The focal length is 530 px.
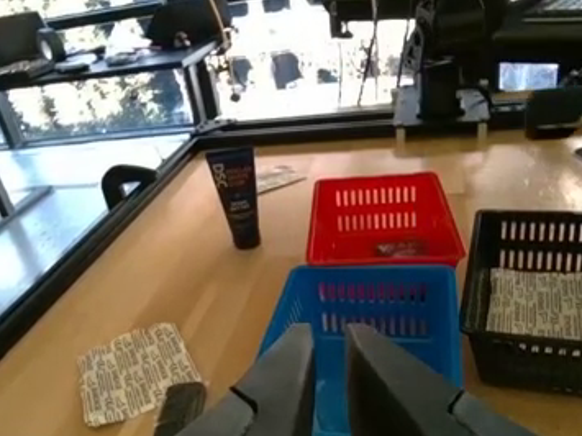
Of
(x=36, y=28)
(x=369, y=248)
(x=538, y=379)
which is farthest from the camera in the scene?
(x=36, y=28)

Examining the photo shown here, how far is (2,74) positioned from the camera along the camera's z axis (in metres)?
2.153

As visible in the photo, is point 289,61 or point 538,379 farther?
point 289,61

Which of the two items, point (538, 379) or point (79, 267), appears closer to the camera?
point (538, 379)

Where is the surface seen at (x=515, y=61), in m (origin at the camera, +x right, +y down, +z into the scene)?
(0.403, -0.280, 0.982)

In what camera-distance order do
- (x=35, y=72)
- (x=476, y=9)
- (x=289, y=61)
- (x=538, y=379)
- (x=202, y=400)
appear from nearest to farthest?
(x=538, y=379)
(x=202, y=400)
(x=476, y=9)
(x=35, y=72)
(x=289, y=61)

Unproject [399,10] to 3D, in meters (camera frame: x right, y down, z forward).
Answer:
(0.228, -0.438, 1.160)

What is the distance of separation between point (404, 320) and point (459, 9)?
460 mm

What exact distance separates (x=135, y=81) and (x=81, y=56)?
1144mm

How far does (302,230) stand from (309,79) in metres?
2.913

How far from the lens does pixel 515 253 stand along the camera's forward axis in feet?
1.393

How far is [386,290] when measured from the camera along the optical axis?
35.9 centimetres

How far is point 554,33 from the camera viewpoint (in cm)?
91.5

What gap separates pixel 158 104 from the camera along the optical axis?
3.492 m

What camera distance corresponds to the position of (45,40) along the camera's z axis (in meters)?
2.279

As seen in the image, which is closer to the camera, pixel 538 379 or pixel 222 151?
pixel 538 379

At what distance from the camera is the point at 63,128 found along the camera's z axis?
364.0 cm

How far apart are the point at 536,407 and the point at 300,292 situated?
164mm

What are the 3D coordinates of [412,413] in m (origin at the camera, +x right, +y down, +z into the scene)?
(0.015, 0.025, 0.067)

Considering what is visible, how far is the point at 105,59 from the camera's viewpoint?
2.163 metres

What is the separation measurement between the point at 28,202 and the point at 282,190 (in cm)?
288.2

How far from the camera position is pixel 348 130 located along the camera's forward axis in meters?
0.786

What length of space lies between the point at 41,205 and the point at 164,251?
2.809 m
